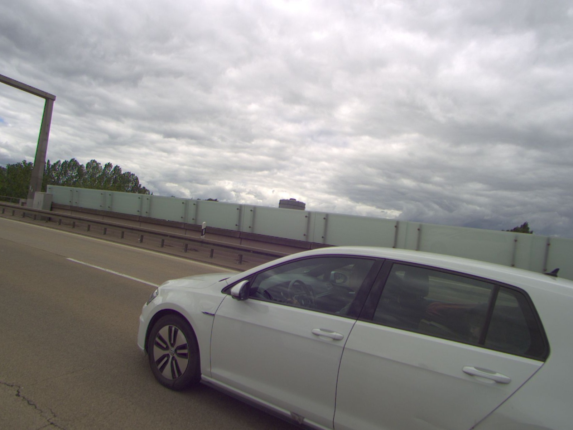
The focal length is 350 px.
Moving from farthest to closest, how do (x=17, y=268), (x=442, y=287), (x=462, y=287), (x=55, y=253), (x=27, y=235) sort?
(x=27, y=235), (x=55, y=253), (x=17, y=268), (x=442, y=287), (x=462, y=287)

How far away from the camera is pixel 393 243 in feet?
34.4

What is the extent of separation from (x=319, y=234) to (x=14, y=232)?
11474 mm

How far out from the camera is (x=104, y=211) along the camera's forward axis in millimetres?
17980

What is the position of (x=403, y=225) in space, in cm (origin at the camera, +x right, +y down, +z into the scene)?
(342, 29, 1035)

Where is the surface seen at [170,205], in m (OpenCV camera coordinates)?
(-5.10, -0.39, 15.52)

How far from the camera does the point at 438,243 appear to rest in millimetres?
9801

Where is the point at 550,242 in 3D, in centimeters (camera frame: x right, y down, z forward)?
(638, 64, 855)

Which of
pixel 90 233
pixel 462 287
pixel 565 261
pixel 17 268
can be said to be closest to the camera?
pixel 462 287

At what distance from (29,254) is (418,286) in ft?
31.4

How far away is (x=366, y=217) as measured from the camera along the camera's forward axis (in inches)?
430

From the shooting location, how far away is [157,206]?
52.4ft

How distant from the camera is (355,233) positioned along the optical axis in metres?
11.1

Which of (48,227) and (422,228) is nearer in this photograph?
(422,228)

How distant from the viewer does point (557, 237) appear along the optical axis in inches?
333

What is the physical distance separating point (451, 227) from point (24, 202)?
24.5 metres

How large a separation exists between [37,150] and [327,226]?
20144 mm

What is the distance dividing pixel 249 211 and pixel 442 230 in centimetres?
670

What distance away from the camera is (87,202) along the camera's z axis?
741 inches

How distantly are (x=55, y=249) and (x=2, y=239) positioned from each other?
232cm

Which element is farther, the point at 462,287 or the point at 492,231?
the point at 492,231

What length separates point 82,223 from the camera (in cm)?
1663

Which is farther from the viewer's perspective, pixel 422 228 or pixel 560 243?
pixel 422 228
